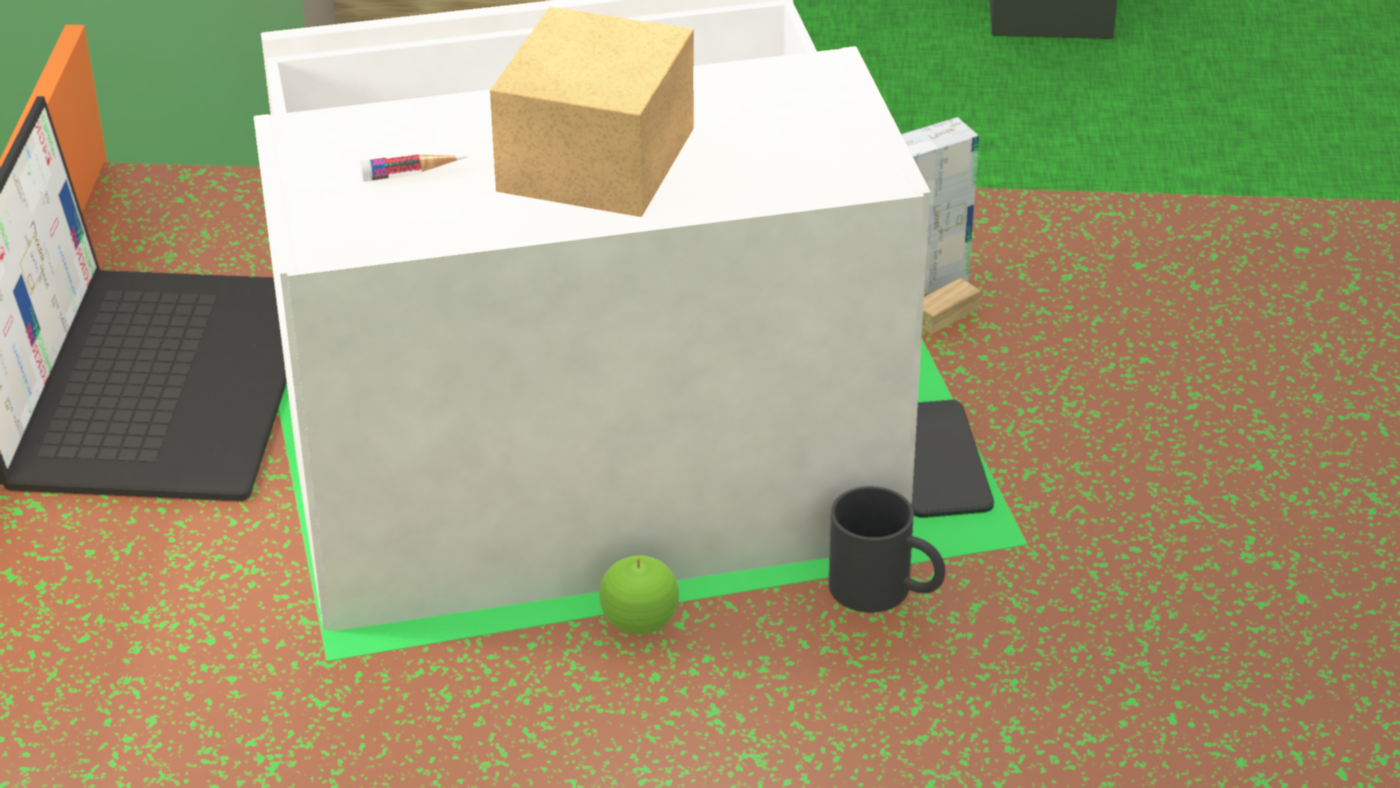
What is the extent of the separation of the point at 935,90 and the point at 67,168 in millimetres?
1972

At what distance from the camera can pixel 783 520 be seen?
2344 millimetres

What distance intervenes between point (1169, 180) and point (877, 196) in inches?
80.32

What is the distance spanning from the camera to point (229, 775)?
217.7cm

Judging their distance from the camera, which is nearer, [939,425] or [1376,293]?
[939,425]

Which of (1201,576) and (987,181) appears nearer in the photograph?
(1201,576)

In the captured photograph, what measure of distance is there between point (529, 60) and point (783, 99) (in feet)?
0.814

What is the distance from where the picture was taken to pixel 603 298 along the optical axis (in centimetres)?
215.6

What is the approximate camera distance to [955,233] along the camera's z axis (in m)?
2.668

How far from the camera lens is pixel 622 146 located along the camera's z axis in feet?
6.895

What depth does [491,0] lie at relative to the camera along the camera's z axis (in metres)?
3.717

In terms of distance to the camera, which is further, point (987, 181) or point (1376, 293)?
point (987, 181)

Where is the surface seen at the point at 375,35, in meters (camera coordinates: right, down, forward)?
(-0.292, -0.323, 2.411)

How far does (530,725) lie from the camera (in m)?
2.220

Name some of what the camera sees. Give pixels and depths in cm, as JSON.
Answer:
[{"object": "marker", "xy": [403, 165], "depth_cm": 217.5}, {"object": "box", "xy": [593, 111], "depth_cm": 209.0}]

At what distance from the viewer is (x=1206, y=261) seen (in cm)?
274.2

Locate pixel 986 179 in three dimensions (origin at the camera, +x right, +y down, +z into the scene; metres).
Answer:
(0.440, -0.329, 4.115)

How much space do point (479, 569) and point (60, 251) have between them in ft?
1.991
